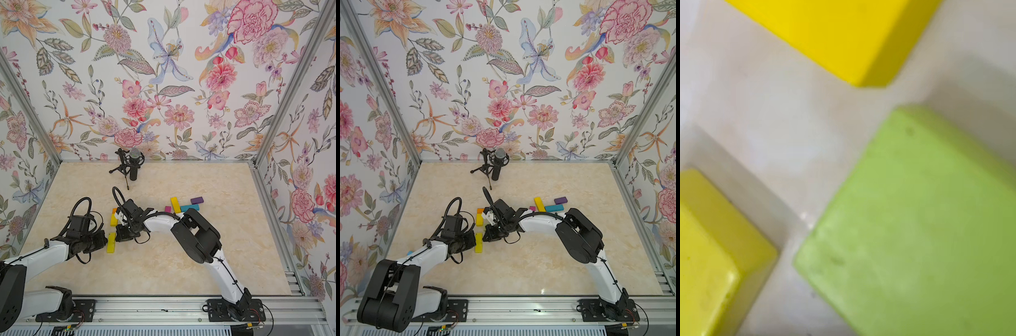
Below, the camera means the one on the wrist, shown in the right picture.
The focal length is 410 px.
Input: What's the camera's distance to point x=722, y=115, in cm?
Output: I'd say 8.7 centimetres.
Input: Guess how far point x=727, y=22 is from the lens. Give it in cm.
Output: It's roughly 8.3 centimetres from the lens.
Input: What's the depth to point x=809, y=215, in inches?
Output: It's roughly 3.2 inches from the lens.
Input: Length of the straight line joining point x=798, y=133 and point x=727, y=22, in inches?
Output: Straight line: 1.1 inches.
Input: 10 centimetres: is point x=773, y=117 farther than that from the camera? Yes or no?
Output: No.
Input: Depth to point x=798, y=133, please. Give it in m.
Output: The camera is 0.080 metres from point x=798, y=133.
